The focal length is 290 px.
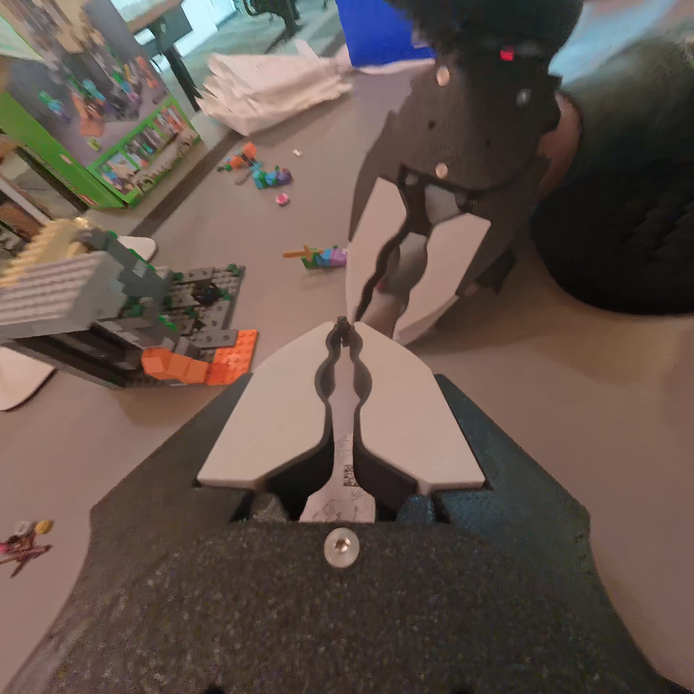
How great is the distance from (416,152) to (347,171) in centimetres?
20.8

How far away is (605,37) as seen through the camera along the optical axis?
356 millimetres

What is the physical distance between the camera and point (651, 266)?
0.171 meters

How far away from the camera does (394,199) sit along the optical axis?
16.9cm

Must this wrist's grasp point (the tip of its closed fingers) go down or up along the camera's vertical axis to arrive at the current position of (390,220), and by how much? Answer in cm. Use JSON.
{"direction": "up", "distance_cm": 6.6}

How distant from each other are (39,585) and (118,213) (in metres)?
0.446

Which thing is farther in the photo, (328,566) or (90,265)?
(90,265)

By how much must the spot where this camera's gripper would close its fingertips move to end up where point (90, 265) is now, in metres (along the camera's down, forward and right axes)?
(-0.037, 0.025, -0.147)

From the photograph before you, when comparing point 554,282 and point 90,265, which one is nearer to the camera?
point 90,265

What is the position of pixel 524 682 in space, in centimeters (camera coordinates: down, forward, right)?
(4.2, 3.7, 2.2)

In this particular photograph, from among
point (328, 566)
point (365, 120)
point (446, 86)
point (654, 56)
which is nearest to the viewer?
point (328, 566)

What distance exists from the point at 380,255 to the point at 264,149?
0.354 m

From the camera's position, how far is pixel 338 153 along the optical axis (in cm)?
36.3

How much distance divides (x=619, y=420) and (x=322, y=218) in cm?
28.4

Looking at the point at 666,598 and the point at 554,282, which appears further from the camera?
the point at 554,282

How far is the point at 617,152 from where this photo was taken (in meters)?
0.188

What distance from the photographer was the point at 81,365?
0.215 metres

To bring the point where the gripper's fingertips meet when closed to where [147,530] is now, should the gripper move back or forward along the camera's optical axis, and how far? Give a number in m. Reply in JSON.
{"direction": "back", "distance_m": 0.089}

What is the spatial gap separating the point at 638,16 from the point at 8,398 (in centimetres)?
83.2

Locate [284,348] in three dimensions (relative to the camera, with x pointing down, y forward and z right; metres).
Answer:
(0.001, 0.105, -0.023)

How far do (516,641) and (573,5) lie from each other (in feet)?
0.651

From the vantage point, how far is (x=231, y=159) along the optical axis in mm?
401

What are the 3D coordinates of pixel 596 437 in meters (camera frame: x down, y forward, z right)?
(0.047, 0.152, 0.130)

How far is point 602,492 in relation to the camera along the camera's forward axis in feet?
0.460

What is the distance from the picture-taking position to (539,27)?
0.113 metres

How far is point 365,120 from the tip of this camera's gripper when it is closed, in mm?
382

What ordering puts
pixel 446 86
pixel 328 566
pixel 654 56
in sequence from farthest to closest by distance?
pixel 654 56, pixel 446 86, pixel 328 566
